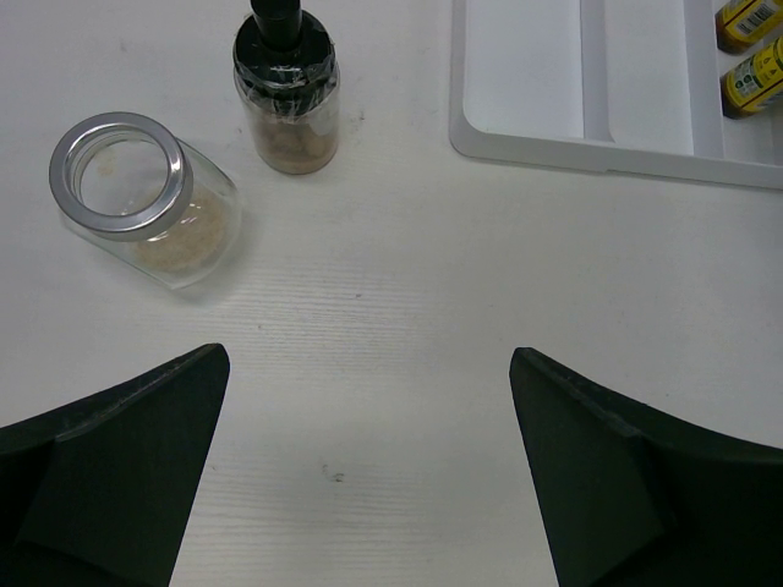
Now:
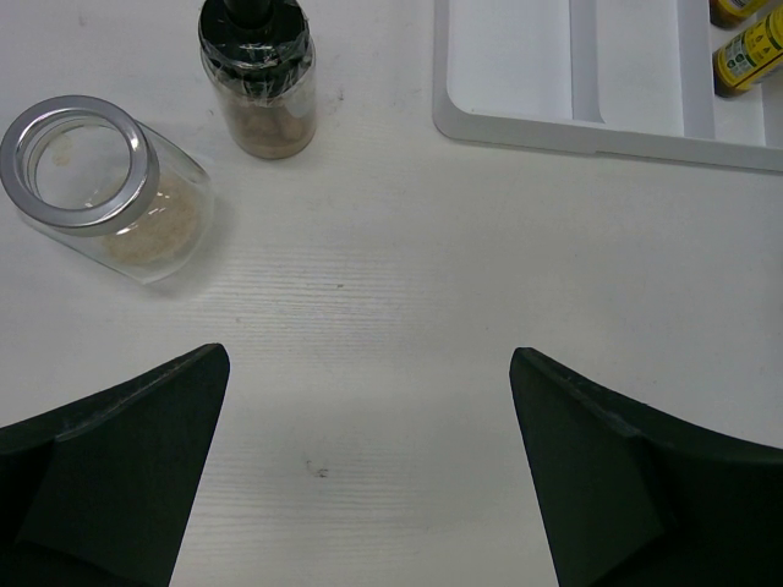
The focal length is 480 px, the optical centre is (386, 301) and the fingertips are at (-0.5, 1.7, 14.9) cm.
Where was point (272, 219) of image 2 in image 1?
[294, 231]
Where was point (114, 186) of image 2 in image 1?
[150, 196]
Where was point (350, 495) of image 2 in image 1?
[365, 500]
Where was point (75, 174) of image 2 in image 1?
[116, 183]
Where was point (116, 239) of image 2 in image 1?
[148, 246]
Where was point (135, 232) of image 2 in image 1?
[165, 241]
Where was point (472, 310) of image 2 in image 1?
[486, 320]
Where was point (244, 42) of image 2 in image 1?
[275, 64]
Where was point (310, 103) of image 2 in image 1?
[333, 122]
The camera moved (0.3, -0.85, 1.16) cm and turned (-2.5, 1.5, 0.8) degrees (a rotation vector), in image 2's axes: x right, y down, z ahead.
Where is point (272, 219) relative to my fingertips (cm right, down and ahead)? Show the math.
Match in image 1: (294, 231)
Lens distortion: small
Without the rotation = (294, 231) rotated by (2.5, -1.5, -0.8) degrees = (279, 210)
Parallax in y = 210 - 219 = -9 px, too small to triangulate
Depth by eye: about 34.1 cm
Right of the camera = (x - centre x) * depth / focal length = (272 - 386) * 34.1 / 480 = -8.1 cm
Down from the camera = (y - centre y) * depth / focal length = (219 - 301) * 34.1 / 480 = -5.8 cm
From the fingertips = (right, down, depth) - fingertips = (-8.1, -5.8, 34.1) - (-0.5, 1.7, 14.9) = (-7.6, -7.5, 19.2) cm
Between the fingers? no
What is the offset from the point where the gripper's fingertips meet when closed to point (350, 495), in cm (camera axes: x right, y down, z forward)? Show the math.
Match in image 1: (365, 500)
Lens distortion: small
Without the rotation = (365, 500) rotated by (2.5, -1.5, -0.8) degrees = (355, 476)
Parallax in y = 476 - 495 = -19 px
Pixels from centre = 476 - 301 = 175 px
Depth = (focal length * move down - pixels from centre * move ahead) / parallax = (480 * (-0.85) - 175 * 1.16) / (-19) = (-408 - 203) / (-19) = -611 / (-19) = 32.2 cm
Right of the camera = (x - centre x) * depth / focal length = (350 - 386) * 32.2 / 480 = -2.4 cm
Down from the camera = (y - centre y) * depth / focal length = (495 - 301) * 32.2 / 480 = 13.0 cm
From the fingertips = (right, down, depth) - fingertips = (-2.4, 13.0, 32.2) - (-0.5, 1.7, 14.9) = (-1.9, 11.3, 17.3) cm
Between the fingers? no
